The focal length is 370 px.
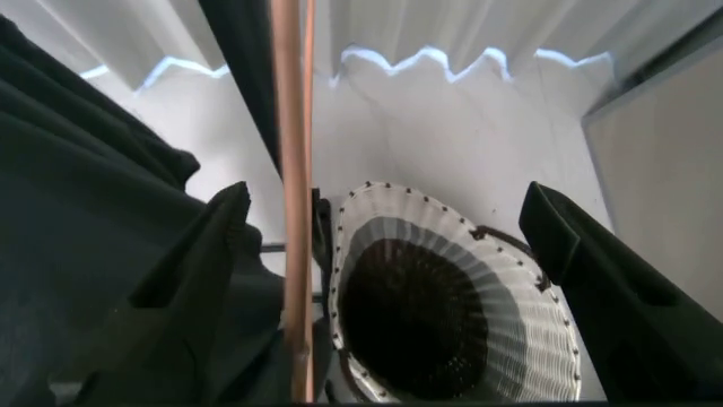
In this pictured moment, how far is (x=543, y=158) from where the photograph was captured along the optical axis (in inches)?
44.58

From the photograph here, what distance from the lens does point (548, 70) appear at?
3.926 ft

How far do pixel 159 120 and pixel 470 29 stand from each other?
3.047 ft

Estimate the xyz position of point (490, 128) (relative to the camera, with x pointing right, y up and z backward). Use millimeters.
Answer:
(416, 240, -1145)

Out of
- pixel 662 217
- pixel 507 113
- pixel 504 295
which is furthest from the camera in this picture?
pixel 507 113

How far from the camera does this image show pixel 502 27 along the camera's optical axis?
1026mm

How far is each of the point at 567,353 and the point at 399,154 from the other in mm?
692

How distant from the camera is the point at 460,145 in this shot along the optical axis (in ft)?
3.686

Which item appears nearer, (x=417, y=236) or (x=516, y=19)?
(x=417, y=236)

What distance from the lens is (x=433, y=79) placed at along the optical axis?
1160 mm

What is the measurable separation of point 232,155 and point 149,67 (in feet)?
1.180

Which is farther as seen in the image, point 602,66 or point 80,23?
point 602,66

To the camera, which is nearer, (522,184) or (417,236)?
(417,236)

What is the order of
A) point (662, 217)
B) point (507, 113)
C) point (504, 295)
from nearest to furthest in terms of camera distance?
point (504, 295) < point (662, 217) < point (507, 113)

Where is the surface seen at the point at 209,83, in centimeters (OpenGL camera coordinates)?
(-45.2, 36.8, -110.0)

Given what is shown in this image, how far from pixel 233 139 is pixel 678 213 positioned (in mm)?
1206

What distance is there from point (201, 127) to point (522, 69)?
1014 millimetres

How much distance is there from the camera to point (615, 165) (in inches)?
42.34

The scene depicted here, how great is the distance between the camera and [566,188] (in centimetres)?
112.3

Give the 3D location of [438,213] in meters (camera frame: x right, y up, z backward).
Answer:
(0.136, -0.014, -0.620)

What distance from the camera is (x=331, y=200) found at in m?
1.044

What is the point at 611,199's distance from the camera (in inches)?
42.80

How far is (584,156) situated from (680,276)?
1.380 feet
